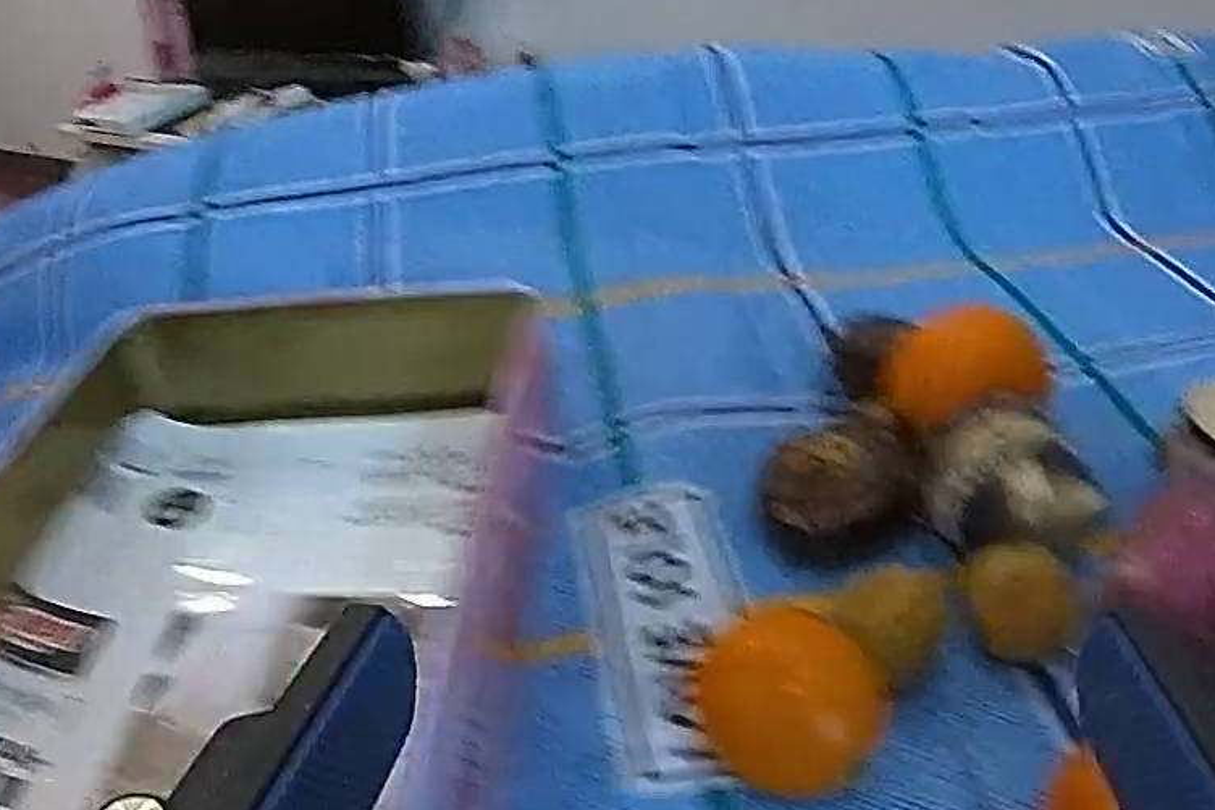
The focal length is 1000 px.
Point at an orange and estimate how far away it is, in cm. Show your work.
Position in the image: (789, 692)
Endpoints: (725, 766), (851, 640)
Span in pixels = sqrt((851 - 725)**2 + (766 - 640)**2) = 178 px
Actual span ~ 3.5 cm
Distance from the camera = focal length * actual span / span in pixels = 1000 * 3.5 / 178 = 19.7 cm
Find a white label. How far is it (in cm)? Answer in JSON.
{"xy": [653, 561], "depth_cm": 25.0}
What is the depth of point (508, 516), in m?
0.22
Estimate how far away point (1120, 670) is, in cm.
10.0
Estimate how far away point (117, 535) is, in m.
0.26
